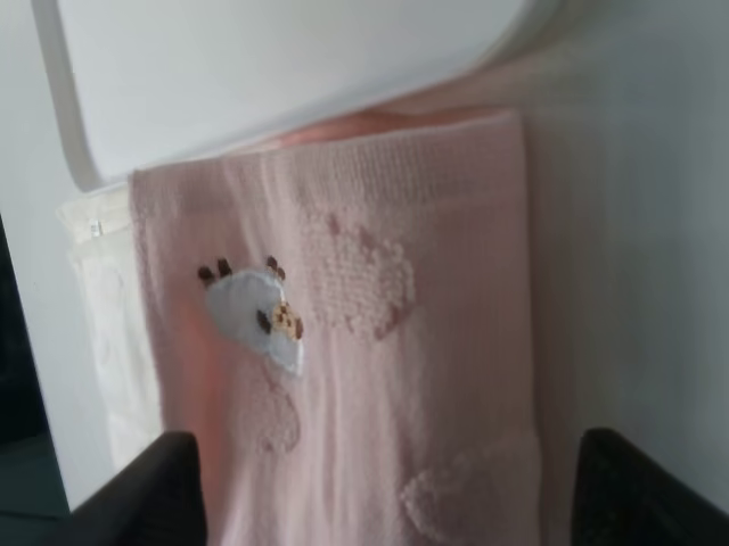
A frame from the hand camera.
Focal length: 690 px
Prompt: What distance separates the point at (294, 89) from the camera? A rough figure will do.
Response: 21 cm.

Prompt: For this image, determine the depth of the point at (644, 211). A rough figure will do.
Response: 13 cm.

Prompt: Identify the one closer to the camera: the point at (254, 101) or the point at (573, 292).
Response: The point at (573, 292).

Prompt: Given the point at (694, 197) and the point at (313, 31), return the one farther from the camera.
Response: The point at (313, 31).

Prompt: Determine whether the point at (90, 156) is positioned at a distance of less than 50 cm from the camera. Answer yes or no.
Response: Yes.

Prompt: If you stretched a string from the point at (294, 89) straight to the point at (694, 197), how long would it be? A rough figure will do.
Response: 12 cm.

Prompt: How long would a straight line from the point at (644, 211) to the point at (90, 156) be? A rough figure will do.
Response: 32 cm.

